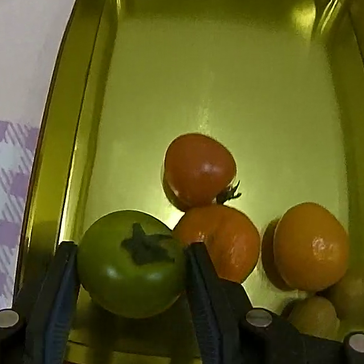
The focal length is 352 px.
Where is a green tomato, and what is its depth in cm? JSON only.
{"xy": [130, 268], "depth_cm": 9.9}
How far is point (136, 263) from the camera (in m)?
0.100
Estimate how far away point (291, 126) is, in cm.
17.9
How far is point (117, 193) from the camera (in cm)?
17.3
